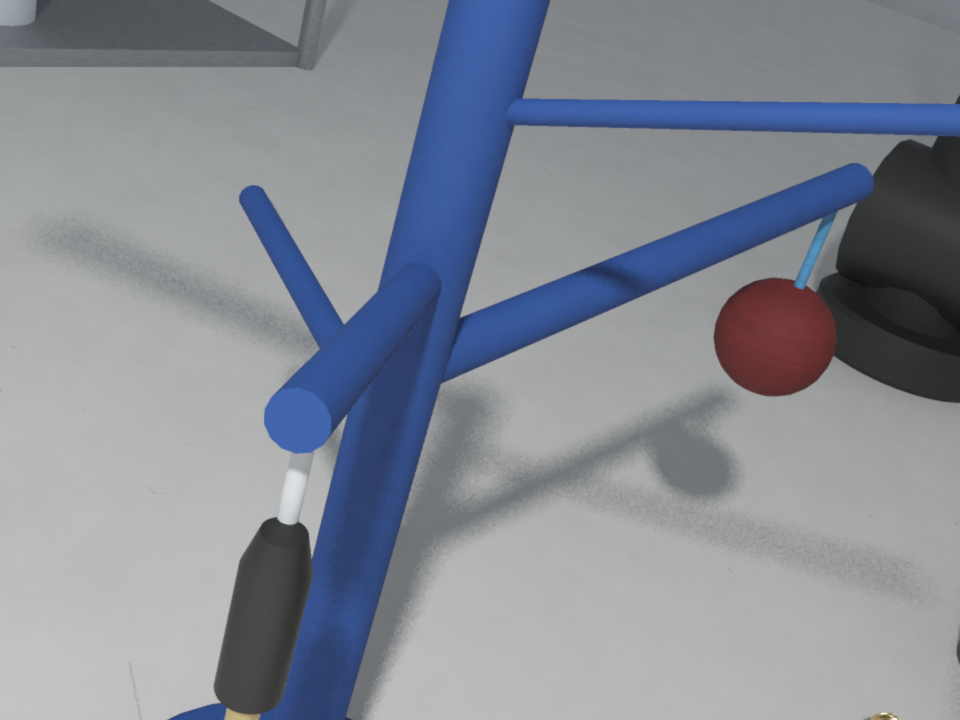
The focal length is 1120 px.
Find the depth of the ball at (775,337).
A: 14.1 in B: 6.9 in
A: 14.1 in
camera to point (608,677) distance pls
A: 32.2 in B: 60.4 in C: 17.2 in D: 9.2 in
C: 17.2 in
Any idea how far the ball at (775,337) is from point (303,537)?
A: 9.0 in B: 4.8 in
A: 9.0 in
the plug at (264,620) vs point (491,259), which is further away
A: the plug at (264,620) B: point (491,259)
B: point (491,259)
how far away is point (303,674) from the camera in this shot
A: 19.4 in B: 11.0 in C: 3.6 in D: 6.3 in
B: 11.0 in
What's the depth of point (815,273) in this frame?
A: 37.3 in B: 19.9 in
A: 37.3 in
